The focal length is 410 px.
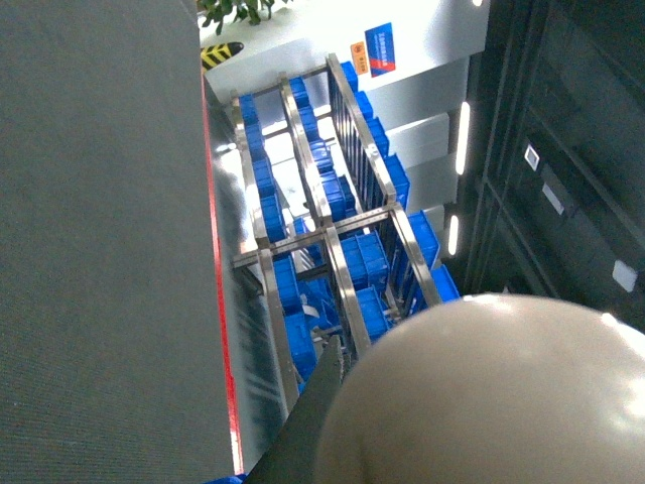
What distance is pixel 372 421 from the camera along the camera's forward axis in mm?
77

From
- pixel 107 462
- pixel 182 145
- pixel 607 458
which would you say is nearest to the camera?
pixel 607 458

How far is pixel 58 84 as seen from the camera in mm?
419

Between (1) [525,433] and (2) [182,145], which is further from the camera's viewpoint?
(2) [182,145]

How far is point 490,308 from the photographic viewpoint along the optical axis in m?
0.08

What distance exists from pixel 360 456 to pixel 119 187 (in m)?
0.48

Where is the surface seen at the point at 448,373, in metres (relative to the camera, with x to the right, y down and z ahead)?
(0.021, 0.022, 0.073)

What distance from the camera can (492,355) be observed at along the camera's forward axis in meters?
0.07

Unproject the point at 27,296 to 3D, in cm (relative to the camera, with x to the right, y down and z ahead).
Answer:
(-22.2, 3.4, 29.2)

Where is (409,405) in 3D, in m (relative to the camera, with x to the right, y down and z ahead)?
(0.014, 0.028, 0.073)

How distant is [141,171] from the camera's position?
54.1cm

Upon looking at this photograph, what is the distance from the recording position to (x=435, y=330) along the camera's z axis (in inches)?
3.20

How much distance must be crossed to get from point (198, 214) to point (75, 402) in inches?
17.31

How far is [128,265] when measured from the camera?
1.434ft

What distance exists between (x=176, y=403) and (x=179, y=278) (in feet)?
0.57

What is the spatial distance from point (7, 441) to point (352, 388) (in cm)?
27.3

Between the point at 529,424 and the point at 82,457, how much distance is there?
13.39 inches

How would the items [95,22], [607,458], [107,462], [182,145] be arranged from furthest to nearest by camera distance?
[182,145] → [95,22] → [107,462] → [607,458]

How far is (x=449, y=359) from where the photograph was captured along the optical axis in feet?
0.25

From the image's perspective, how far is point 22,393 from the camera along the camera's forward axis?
0.26m

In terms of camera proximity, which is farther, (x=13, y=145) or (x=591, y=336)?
(x=13, y=145)

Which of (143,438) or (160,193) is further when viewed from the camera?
(160,193)

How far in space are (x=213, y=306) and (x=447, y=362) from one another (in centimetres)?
60.6
